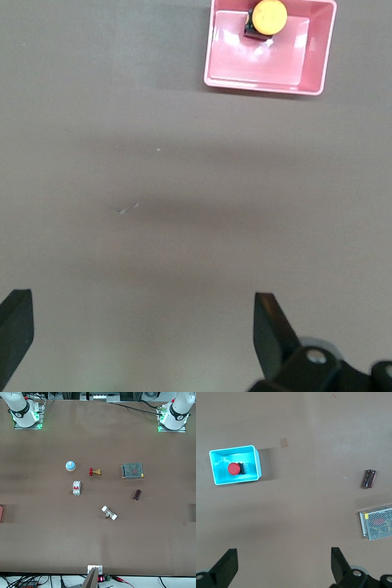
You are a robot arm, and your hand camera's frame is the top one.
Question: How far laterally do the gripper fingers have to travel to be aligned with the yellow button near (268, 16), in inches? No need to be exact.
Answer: The sideways correction needed to align the end effector with the yellow button near (268, 16) is 5 in to the right.

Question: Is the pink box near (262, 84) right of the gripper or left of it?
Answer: The lateral correction needed for the pink box near (262, 84) is to the right.

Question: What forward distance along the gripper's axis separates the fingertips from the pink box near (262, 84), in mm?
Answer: Moving straight along its axis, the tool tip reaches the level of the pink box near (262, 84) after 375 mm.

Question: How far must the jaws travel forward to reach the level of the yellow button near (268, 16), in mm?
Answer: The gripper's remaining advance to be level with the yellow button near (268, 16) is 291 mm.

